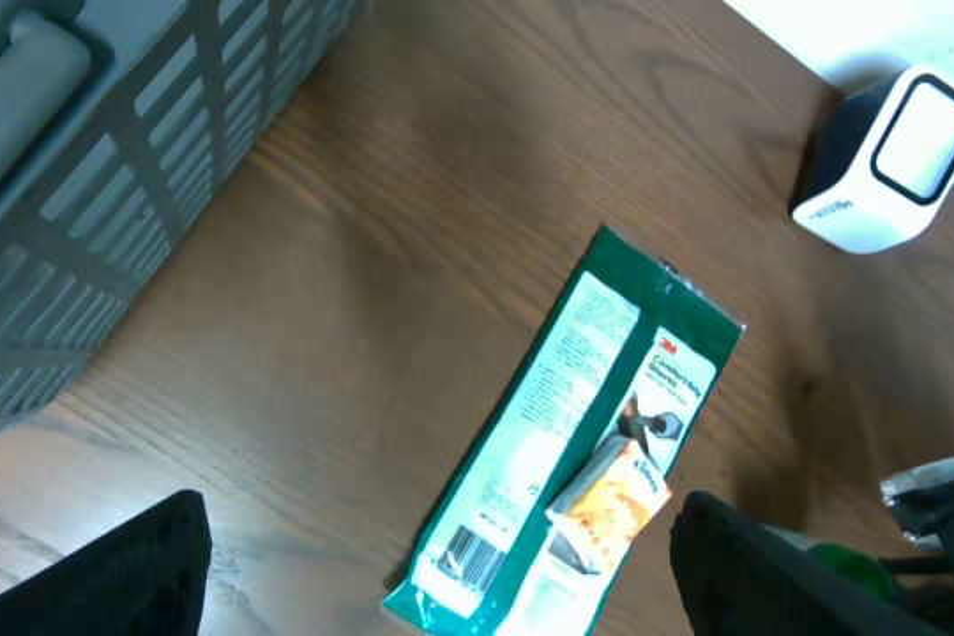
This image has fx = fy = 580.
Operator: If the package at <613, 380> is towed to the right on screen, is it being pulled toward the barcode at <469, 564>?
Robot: No.
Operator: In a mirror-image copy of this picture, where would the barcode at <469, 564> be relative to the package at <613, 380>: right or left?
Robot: Right.
